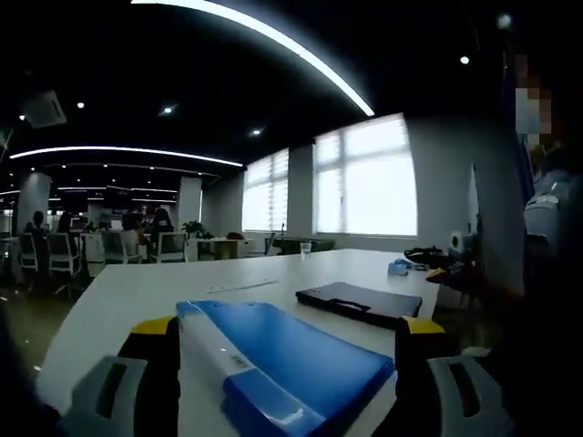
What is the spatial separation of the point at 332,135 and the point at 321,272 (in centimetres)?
291.1

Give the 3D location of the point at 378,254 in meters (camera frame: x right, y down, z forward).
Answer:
(0.807, 0.208, 1.610)

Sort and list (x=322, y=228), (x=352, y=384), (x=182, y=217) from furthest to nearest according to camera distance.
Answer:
1. (x=182, y=217)
2. (x=322, y=228)
3. (x=352, y=384)

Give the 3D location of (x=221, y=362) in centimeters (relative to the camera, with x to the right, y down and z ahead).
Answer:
(-7.5, 14.6, 16.8)

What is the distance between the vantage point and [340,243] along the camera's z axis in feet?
9.80

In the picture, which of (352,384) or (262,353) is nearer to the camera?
(352,384)

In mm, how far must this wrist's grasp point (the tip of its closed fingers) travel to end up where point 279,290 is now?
548

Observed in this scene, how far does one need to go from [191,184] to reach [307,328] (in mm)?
6957

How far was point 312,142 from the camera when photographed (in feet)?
11.05

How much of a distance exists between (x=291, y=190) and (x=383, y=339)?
3724 millimetres

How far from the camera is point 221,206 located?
6.56 m

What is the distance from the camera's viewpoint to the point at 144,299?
425 millimetres

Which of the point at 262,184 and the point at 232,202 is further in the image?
the point at 232,202

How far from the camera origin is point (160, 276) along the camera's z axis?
688 millimetres

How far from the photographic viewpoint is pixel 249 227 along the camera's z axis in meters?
5.16

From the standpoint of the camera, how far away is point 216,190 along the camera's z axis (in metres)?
6.82

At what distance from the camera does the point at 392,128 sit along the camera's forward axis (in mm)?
2203

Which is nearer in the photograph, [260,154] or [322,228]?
[322,228]

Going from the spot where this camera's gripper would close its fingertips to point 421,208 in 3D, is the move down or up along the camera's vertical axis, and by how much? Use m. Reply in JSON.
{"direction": "up", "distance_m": 0.348}

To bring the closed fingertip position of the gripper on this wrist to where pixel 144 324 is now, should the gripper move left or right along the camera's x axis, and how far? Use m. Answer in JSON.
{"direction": "left", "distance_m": 0.075}

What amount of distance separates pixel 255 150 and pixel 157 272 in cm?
456.2

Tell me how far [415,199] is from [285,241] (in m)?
2.26

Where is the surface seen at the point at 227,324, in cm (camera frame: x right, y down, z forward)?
(-10.2, 15.3, 27.8)

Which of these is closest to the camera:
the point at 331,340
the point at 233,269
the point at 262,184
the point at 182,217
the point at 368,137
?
the point at 331,340

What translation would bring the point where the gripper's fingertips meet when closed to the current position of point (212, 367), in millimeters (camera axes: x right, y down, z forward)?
(-84, 102, 39)

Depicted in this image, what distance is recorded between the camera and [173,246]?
7.789 feet

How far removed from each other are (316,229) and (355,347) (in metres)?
3.14
